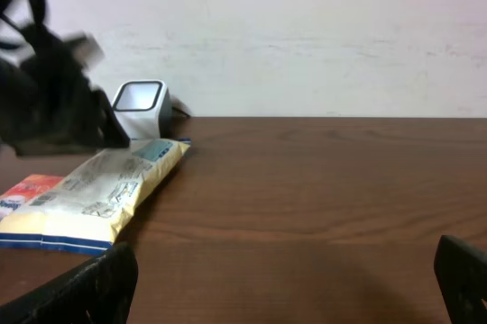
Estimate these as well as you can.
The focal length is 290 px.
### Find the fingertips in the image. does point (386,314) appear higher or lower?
lower

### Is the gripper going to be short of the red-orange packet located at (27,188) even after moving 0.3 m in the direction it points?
no

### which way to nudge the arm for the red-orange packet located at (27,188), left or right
left

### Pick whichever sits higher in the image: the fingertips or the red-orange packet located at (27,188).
the red-orange packet located at (27,188)

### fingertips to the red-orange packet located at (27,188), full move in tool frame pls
left: 0.307 m; down: 0.105 m; forward: 0.230 m

